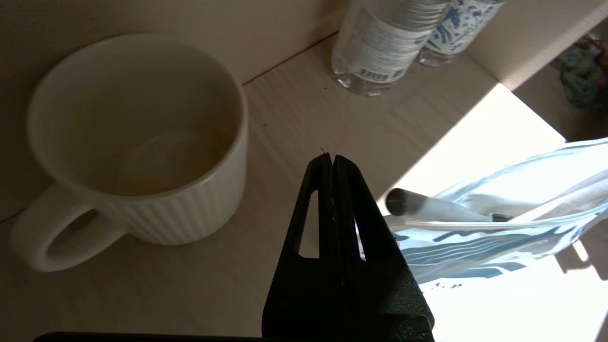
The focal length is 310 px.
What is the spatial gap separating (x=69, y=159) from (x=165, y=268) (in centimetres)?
8.9

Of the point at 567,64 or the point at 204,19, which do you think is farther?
the point at 567,64

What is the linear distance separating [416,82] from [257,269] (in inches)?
9.16

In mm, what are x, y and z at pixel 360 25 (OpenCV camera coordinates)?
(41, -111, 232)

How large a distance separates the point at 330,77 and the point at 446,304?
21.0 cm

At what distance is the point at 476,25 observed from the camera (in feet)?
0.902

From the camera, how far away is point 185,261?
7.82 inches

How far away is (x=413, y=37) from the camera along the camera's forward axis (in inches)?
8.92

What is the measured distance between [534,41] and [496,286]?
0.762 ft

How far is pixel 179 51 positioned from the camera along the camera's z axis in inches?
6.31

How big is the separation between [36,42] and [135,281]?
0.447 feet

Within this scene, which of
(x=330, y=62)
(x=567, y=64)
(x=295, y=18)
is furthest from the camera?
(x=567, y=64)

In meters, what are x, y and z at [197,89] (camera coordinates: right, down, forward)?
(-0.063, -0.050, 0.181)

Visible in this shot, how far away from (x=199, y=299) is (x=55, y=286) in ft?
0.273

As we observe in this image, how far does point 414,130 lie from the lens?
28.0cm

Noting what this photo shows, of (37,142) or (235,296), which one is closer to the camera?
(37,142)

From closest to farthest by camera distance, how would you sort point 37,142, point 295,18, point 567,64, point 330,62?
1. point 37,142
2. point 295,18
3. point 330,62
4. point 567,64

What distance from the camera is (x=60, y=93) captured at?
139 mm

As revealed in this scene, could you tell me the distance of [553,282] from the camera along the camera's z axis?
0.808ft

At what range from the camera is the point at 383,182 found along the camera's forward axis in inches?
9.76

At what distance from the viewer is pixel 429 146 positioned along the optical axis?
27.5 centimetres

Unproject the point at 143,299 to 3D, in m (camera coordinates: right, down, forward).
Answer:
(-0.098, 0.076, 0.185)

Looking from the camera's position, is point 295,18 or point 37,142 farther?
point 295,18
